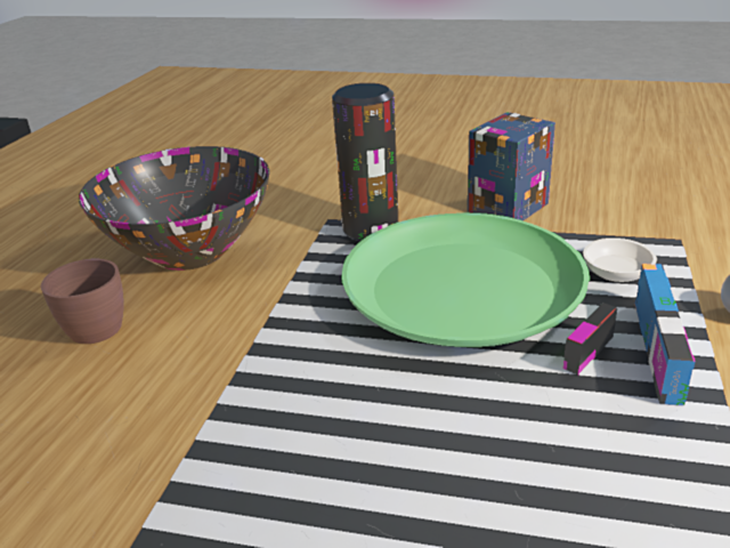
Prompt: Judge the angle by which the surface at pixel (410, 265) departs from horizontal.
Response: 0°

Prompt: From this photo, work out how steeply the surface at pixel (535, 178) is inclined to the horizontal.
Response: 90°

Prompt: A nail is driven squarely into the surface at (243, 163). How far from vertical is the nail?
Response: 69°

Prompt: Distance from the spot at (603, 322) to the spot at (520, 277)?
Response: 11cm

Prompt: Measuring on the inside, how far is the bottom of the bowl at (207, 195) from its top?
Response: 7cm

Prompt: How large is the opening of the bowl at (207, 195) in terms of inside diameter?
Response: 16cm

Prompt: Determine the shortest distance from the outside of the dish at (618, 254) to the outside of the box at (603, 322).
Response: 6cm

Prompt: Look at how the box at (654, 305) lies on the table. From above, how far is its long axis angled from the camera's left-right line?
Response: 80°

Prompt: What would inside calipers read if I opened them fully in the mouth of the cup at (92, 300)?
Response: 5cm

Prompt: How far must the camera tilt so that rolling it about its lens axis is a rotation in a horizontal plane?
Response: 59°

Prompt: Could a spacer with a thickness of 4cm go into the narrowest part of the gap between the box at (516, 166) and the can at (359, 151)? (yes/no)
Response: yes

